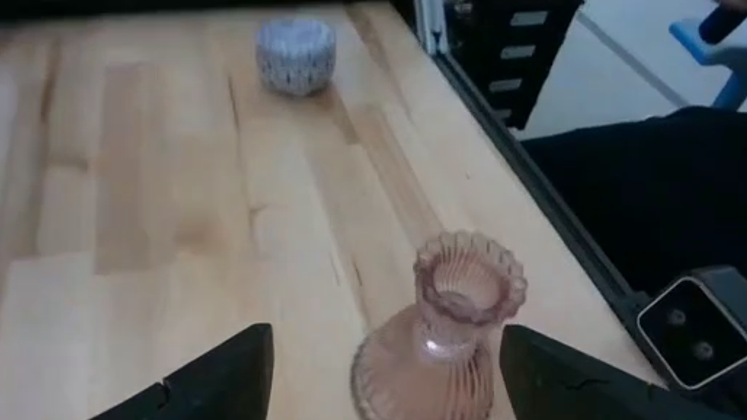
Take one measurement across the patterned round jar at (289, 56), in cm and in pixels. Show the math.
Real span ≈ 6.2 cm
Edge pixels: (256, 56), (334, 56)
Span in pixels = 334 - 256 = 78 px
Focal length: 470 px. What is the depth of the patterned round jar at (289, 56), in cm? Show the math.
Depth = focal length · real span / span in pixels = 470 · 6.2 / 78 = 37.4 cm
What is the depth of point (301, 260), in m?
0.299
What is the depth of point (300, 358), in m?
0.256
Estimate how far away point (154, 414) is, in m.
0.064
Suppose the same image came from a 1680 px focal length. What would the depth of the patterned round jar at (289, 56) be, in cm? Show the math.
Depth = focal length · real span / span in pixels = 1680 · 6.2 / 78 = 133.5 cm
